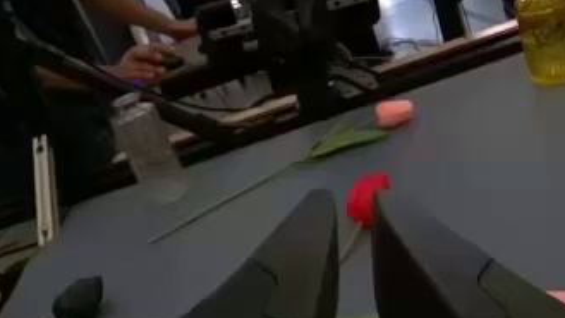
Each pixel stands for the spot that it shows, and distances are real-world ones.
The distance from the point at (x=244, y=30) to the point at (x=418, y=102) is 25 cm.
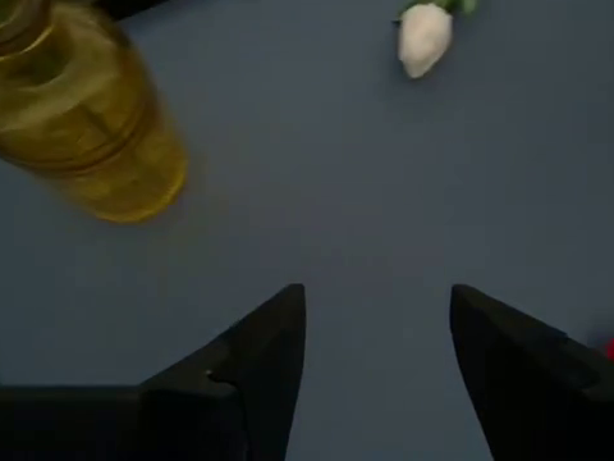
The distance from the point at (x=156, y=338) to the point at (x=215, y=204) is 8 cm.
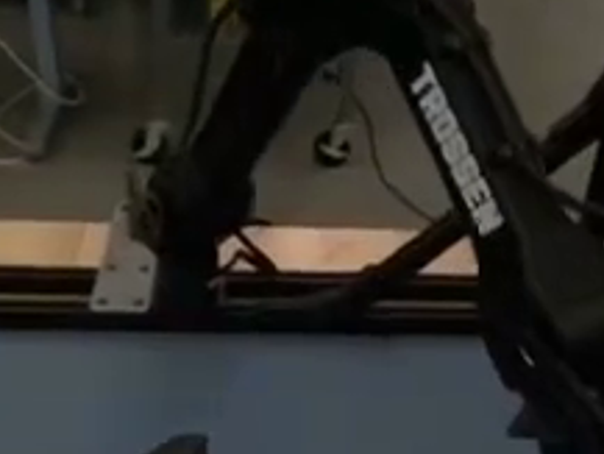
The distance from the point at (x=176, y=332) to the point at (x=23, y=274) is 17 cm.
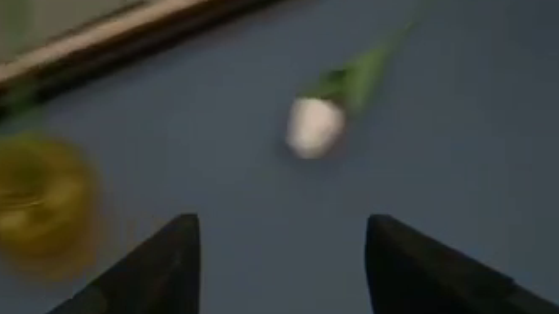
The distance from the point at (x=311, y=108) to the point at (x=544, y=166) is 21 cm.
